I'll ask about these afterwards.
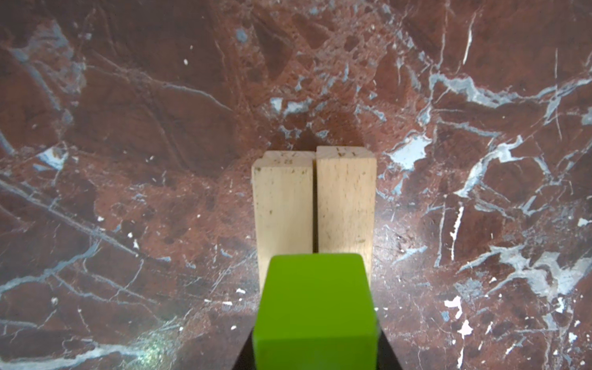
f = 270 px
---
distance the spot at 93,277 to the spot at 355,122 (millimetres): 163
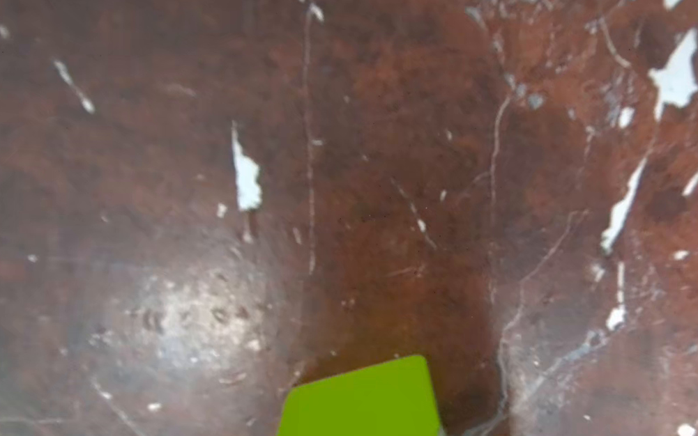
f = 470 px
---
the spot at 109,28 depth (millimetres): 90
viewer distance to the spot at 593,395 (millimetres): 99
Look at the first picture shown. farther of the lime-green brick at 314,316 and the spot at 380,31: spot at 380,31
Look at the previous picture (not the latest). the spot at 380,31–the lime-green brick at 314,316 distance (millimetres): 113
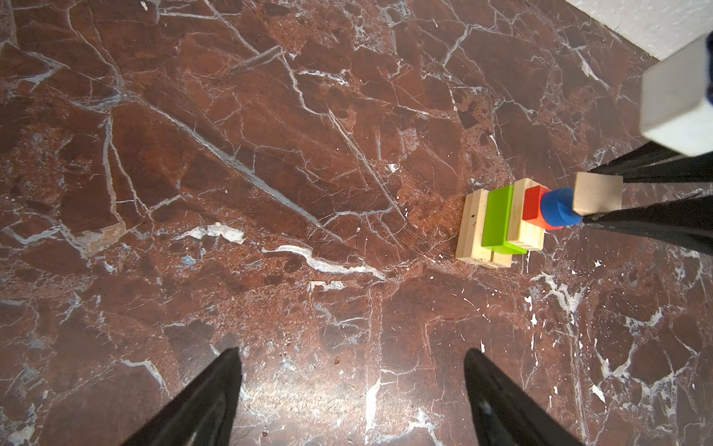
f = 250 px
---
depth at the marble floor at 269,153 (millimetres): 252
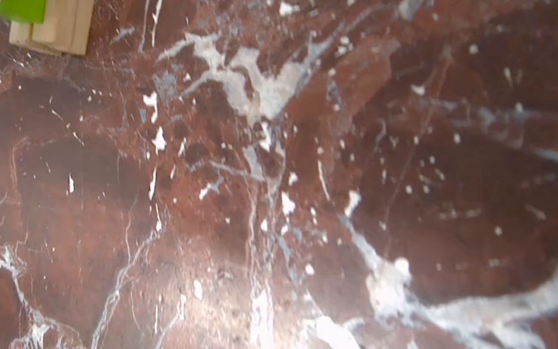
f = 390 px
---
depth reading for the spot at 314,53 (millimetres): 191
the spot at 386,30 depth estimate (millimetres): 181
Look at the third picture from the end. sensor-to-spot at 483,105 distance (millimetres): 88
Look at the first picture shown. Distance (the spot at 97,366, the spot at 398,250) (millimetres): 197
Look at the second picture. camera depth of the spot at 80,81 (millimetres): 92
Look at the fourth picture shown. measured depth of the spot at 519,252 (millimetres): 168
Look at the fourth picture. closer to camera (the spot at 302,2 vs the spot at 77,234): spot at 302,2
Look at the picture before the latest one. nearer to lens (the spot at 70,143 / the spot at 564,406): spot at 70,143
